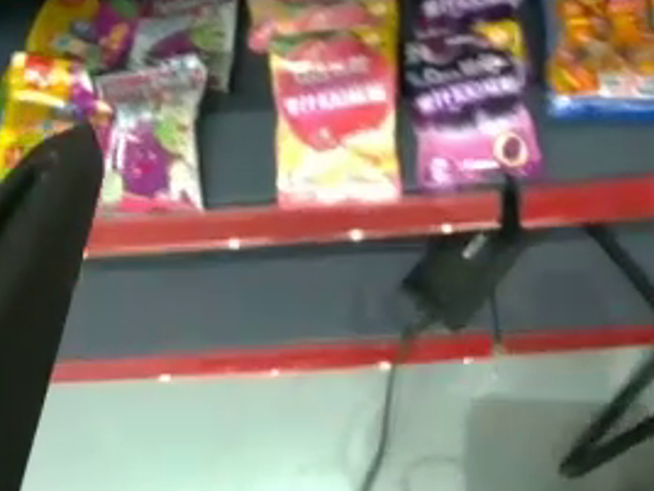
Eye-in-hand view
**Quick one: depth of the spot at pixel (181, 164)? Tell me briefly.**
Somewhere near 72.1 cm.

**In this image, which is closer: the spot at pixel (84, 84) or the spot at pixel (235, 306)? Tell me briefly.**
the spot at pixel (84, 84)

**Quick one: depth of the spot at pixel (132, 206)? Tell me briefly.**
Maybe 72.7 cm.

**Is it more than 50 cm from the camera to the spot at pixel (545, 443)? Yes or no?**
Yes

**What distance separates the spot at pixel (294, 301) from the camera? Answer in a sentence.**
I'd say 106.6 cm.

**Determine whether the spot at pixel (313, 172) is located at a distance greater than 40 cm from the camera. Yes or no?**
Yes

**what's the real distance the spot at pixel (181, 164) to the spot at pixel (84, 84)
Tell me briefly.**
Best guess: 14.2 cm.

